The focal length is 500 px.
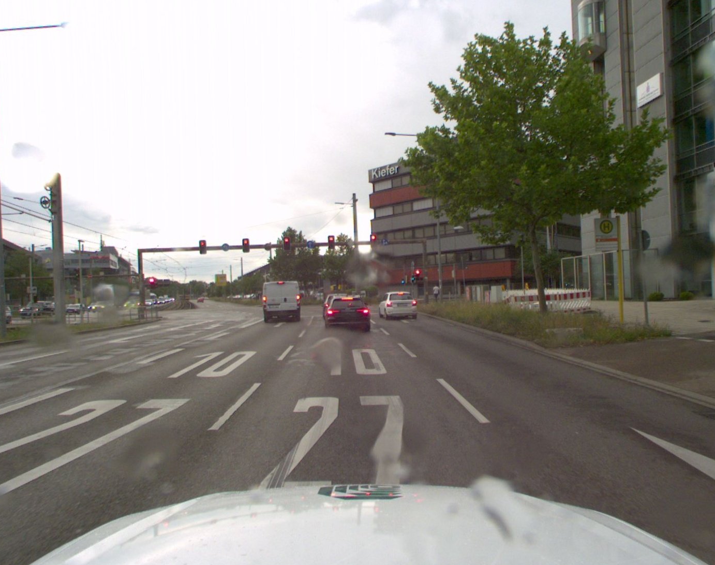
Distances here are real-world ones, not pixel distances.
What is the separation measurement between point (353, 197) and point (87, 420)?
4879 centimetres

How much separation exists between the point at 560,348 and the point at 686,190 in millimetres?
24531

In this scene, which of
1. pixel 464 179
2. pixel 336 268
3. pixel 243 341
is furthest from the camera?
pixel 336 268

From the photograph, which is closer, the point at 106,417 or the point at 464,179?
the point at 106,417

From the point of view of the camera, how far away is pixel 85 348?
14.9 metres

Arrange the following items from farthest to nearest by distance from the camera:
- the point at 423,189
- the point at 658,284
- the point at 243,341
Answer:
the point at 658,284
the point at 423,189
the point at 243,341

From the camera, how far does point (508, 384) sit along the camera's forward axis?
8067 mm

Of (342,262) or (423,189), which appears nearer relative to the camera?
(423,189)

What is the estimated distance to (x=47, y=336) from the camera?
63.2 feet

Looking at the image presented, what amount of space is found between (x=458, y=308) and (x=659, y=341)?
12.7 meters

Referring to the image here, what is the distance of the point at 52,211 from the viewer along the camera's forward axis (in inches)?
915

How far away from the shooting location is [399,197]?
7448 cm

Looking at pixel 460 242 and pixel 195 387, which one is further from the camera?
pixel 460 242

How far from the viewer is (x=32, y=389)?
8.30 m

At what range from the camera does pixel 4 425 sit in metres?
6.03

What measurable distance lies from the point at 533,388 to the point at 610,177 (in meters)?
8.59

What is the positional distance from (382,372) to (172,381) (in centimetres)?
383

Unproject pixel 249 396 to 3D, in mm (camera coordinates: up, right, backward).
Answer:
(-1679, -1631, -7443)

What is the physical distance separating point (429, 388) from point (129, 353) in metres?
9.00

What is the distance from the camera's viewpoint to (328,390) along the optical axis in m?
7.91

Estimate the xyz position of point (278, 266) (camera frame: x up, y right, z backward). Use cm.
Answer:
(223, -1135, -7146)

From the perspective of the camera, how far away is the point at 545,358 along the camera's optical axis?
10935 mm

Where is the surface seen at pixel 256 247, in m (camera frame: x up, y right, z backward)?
(2.67, -7.84, -38.73)
